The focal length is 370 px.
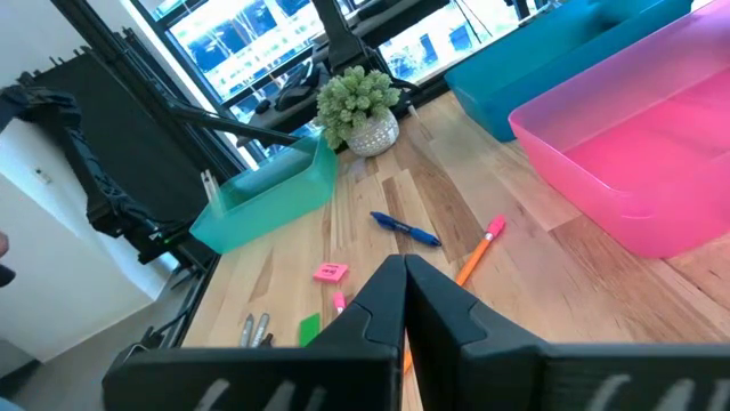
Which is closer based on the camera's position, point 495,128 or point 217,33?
point 495,128

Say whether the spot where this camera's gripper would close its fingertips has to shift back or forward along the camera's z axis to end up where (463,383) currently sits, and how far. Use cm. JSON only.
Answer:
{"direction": "back", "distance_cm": 5.1}

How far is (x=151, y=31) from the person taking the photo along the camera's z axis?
3154mm

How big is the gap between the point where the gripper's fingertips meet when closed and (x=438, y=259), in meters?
0.26

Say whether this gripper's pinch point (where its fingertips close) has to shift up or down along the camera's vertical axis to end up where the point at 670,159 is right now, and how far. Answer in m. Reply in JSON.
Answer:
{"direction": "up", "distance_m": 0.059}

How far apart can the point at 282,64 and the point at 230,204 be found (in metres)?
3.23

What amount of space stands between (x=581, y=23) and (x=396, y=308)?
657 mm

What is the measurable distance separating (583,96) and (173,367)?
420mm

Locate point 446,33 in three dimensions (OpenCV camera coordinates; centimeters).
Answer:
(58.4, -138.8, 294.5)

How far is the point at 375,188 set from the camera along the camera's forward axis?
1.802 ft

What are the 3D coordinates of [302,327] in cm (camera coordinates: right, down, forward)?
(-7.3, 12.3, 38.1)

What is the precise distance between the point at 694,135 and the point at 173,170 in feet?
9.65

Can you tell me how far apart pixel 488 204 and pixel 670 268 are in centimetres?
16.9

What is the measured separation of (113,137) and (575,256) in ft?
9.86

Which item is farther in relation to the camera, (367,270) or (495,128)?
(495,128)

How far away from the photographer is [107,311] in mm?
2745

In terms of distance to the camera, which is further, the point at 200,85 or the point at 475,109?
the point at 200,85

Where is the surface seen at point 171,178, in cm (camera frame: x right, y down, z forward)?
(-147.4, -21.0, 268.7)

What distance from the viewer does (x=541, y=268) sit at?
0.28 meters

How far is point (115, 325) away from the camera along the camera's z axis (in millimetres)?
2793

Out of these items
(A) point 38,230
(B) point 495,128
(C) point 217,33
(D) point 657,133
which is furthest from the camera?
(C) point 217,33

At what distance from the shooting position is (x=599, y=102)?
0.37 meters

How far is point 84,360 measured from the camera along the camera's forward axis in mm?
2583

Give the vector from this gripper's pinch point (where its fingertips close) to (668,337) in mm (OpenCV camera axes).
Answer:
(157, 55, 99)

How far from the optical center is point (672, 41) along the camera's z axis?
34.7cm

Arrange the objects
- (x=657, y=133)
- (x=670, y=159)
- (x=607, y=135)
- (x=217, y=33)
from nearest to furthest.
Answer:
(x=670, y=159), (x=657, y=133), (x=607, y=135), (x=217, y=33)

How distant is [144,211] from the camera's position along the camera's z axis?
2.750ft
